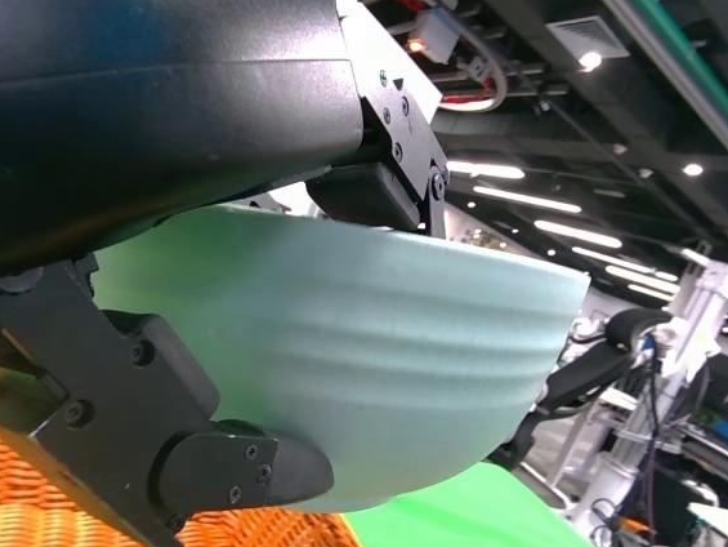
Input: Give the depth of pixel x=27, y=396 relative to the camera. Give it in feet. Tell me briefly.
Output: Estimated at 0.3 ft.
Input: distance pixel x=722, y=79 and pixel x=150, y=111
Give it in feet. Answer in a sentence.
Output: It's about 15.7 ft.
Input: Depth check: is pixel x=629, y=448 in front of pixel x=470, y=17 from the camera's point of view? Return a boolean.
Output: true
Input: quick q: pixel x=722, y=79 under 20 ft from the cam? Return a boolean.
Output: true
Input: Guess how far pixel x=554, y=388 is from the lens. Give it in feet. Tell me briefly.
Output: Around 6.0 ft.
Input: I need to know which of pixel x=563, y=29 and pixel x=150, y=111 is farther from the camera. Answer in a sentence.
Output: Pixel x=563, y=29 lies farther out.
